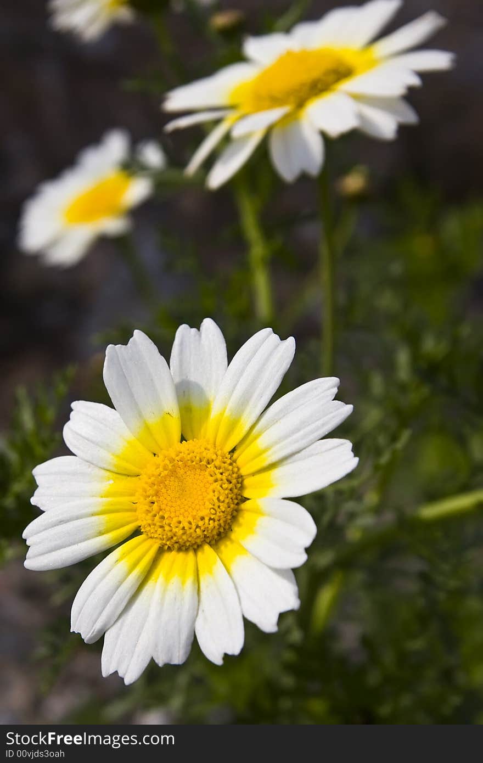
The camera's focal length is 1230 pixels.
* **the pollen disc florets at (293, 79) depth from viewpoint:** 19.7 cm.
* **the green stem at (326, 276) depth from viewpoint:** 20.2 cm.
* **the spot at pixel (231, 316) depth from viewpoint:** 23.3 cm.
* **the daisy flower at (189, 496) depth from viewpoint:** 16.4 cm.
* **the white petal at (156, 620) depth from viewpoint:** 15.7 cm.
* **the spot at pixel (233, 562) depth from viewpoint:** 15.9 cm.
